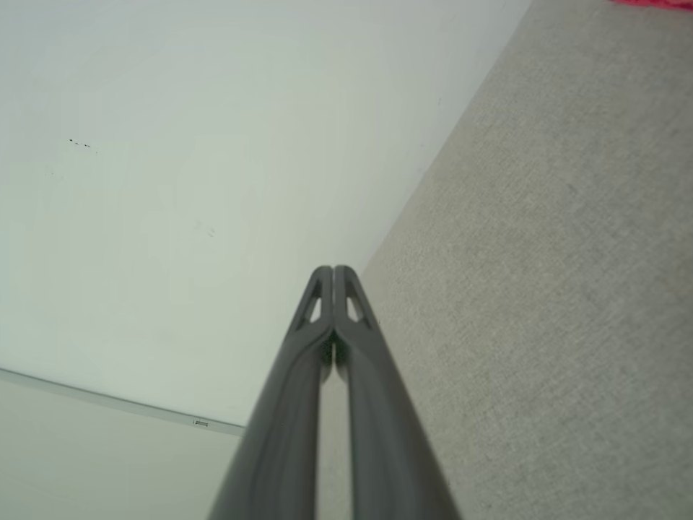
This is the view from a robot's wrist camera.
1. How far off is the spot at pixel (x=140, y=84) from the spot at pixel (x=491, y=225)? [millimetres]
560 mm
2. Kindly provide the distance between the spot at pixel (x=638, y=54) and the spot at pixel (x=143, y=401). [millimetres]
1253 mm
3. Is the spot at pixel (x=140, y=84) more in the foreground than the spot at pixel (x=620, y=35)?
No
